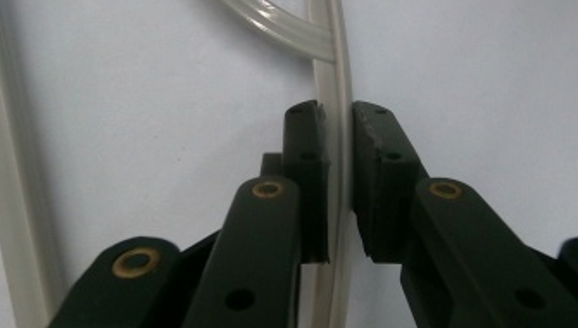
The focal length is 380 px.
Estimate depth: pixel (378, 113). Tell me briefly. 9.7 cm from the camera.
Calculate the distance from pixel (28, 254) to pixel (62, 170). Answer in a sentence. I get 2.3 cm.
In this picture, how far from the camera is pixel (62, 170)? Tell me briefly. Roughly 10.6 cm from the viewpoint.
